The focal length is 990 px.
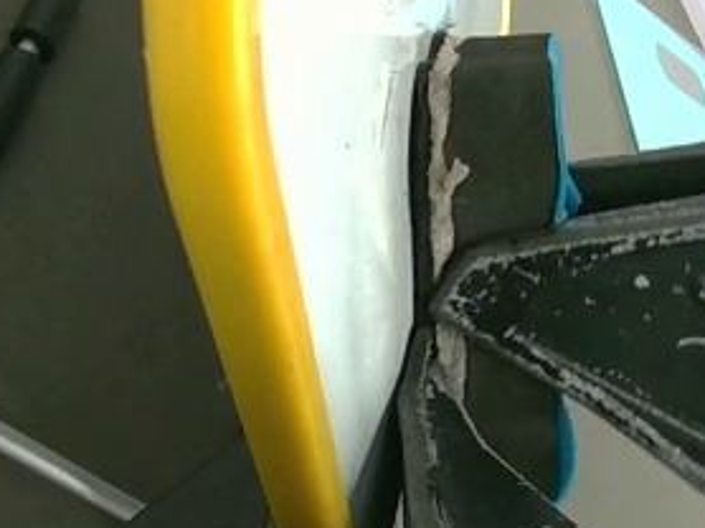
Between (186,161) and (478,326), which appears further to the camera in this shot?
(478,326)

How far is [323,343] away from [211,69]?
0.029 meters

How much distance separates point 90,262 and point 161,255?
0.070 ft

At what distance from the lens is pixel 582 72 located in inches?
20.00

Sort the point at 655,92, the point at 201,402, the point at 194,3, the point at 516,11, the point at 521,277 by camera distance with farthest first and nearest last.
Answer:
the point at 655,92
the point at 516,11
the point at 201,402
the point at 521,277
the point at 194,3

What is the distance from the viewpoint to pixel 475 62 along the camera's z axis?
13.1cm

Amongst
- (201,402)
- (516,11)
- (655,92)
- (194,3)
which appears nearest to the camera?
(194,3)

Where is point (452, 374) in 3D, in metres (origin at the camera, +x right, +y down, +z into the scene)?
(0.015, 0.016, 0.147)

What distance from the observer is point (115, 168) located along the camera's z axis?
0.764ft

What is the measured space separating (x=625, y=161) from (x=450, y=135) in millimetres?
36

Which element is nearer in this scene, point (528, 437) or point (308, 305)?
point (308, 305)

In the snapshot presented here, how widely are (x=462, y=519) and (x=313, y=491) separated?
14mm

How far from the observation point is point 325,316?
8.8 cm

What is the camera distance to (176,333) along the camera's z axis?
9.13 inches

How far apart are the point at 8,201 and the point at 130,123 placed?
4.5 cm

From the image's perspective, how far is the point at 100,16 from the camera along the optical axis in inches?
9.65

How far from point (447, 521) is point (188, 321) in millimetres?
154

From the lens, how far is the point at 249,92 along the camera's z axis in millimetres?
70

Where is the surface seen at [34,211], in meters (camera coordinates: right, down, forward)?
(-0.068, -0.011, 0.211)

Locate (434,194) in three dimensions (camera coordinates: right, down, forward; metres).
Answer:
(0.011, -0.010, 0.136)

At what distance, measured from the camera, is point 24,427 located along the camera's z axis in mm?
193

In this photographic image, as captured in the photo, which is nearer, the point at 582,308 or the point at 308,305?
the point at 308,305

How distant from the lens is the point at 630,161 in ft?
0.505
